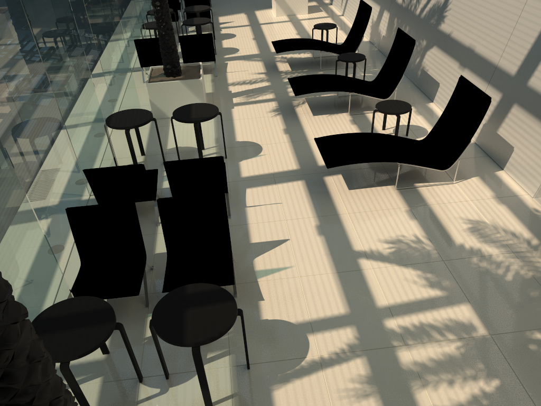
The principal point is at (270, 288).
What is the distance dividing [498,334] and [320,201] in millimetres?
2892

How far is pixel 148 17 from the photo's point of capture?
41.3 ft

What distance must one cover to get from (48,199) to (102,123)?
1435 millimetres

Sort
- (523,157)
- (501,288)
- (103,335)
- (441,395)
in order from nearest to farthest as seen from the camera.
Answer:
(103,335)
(441,395)
(501,288)
(523,157)

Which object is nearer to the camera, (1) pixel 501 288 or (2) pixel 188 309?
(2) pixel 188 309

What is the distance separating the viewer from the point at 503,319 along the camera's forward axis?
449 cm

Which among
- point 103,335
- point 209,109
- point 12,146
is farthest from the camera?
point 209,109

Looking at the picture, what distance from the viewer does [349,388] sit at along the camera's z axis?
13.1ft

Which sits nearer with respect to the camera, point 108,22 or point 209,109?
point 209,109

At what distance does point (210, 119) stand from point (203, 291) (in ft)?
12.2

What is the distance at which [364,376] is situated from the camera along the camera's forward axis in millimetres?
4065

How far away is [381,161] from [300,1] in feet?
35.0

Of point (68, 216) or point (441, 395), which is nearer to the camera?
point (441, 395)

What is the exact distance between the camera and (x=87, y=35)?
7.46 meters

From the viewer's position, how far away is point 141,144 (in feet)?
24.2

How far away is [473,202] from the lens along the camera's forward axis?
6.03m

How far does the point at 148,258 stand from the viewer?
5.47 metres

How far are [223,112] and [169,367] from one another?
19.8ft

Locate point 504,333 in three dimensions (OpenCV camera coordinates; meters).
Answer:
(2.21, 0.42, 4.36)

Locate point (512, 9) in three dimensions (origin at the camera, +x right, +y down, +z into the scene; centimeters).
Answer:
(347, -400, 660)

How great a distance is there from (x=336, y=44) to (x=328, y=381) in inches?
371

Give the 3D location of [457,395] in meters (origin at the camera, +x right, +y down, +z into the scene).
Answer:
(1.57, 0.90, 3.87)

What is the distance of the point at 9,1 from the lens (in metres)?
4.73
